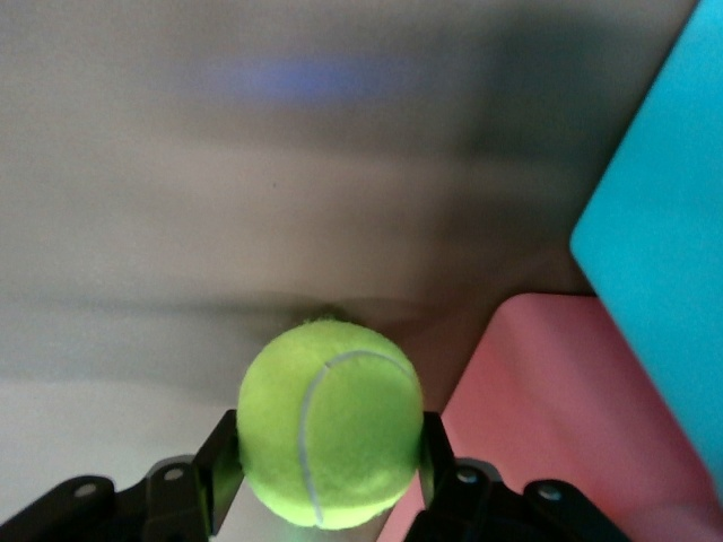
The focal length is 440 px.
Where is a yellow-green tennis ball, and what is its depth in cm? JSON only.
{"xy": [330, 398], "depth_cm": 12.9}
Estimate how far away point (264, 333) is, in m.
0.166
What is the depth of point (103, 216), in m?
0.125
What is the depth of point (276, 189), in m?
0.128
